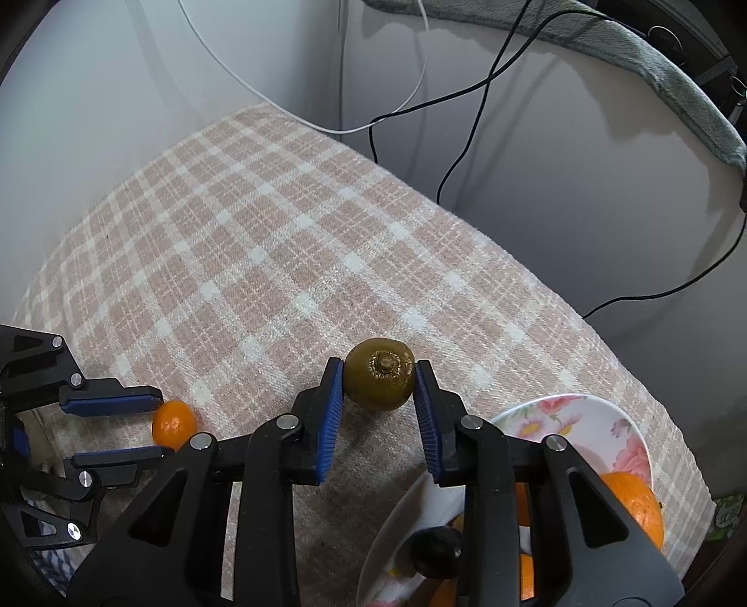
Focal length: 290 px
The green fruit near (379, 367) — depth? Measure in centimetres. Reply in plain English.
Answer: Relative to the camera, the green fruit near (379, 367) sits at a depth of 11 cm.
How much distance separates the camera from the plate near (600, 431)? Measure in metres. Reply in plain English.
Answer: Looking through the camera, the plate near (600, 431) is about 0.10 m away.
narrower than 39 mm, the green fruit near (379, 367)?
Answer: yes
